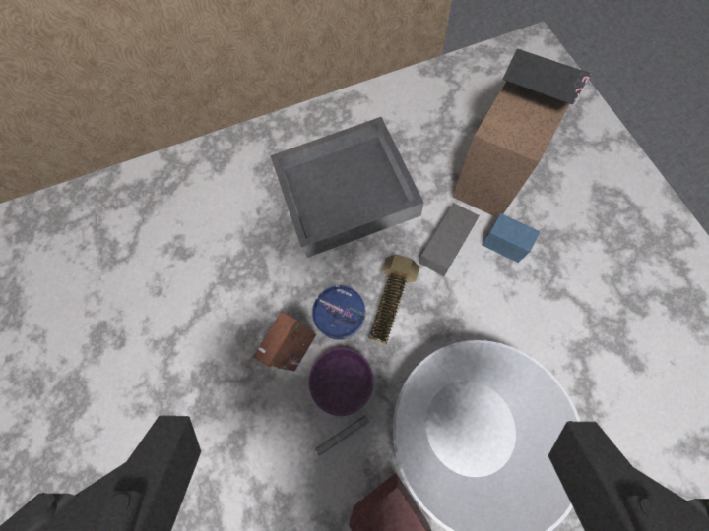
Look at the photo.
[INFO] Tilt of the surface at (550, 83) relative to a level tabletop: 50 degrees
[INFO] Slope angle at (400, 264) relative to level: 0 degrees
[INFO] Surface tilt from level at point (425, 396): 61 degrees
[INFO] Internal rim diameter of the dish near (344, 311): 5.1 cm
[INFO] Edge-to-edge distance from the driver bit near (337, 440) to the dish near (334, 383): 1.0 cm
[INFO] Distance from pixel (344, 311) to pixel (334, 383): 7.1 cm
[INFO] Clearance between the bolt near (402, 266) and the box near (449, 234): 0.8 cm
